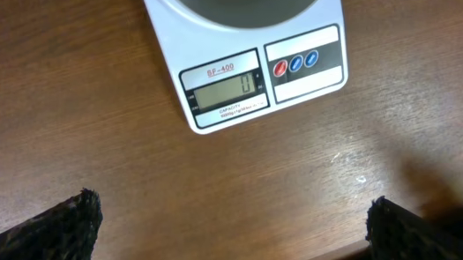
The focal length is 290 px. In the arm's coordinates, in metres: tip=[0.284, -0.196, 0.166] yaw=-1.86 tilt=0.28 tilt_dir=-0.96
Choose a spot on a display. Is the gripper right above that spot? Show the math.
Display: pixel (227, 92)
Going straight down, the gripper lands at: (206, 107)
Error right in the picture ~ 0.019 m
Error up in the picture ~ 0.014 m
Picture right, in the arm's axes = (cos(yaw), sin(yaw)) = (cos(-1.86), sin(-1.86)) = (-0.285, -0.958)
Picture up, in the arm's axes = (-sin(yaw), cos(yaw)) = (0.958, -0.285)
Move = error right * picture right + error up * picture up = 0.019 * (-0.285, -0.958) + 0.014 * (0.958, -0.285) = (0.008, -0.022) m
Goal = tip + move = (0.284, -0.196) + (0.008, -0.022) = (0.292, -0.218) m
Length of the move = sqrt(0.008**2 + (-0.022)**2) = 0.023 m
Lined up (within 0.02 m)? 0.023 >= 0.02, so no
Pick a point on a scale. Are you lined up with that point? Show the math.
Scale: pixel (168, 48)
Going straight down, the gripper lands at: (206, 107)
Error right in the picture ~ -0.028 m
Error up in the picture ~ 0.050 m
Picture right, in the arm's axes = (cos(yaw), sin(yaw)) = (cos(-1.86), sin(-1.86)) = (-0.285, -0.958)
Picture up, in the arm's axes = (-sin(yaw), cos(yaw)) = (0.958, -0.285)
Move = error right * picture right + error up * picture up = -0.028 * (-0.285, -0.958) + 0.050 * (0.958, -0.285) = (0.056, 0.013) m
Goal = tip + move = (0.284, -0.196) + (0.056, 0.013) = (0.340, -0.183) m
Length of the move = sqrt(0.056**2 + 0.013**2) = 0.057 m
Lined up (within 0.02 m)? 0.057 >= 0.02, so no
